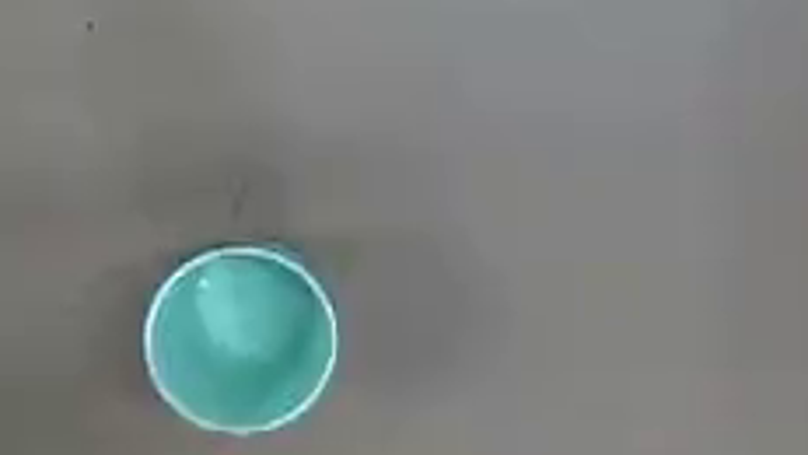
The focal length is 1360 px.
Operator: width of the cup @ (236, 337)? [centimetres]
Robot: Just about 8.2 cm.
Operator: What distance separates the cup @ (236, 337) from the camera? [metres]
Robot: About 0.597 m.
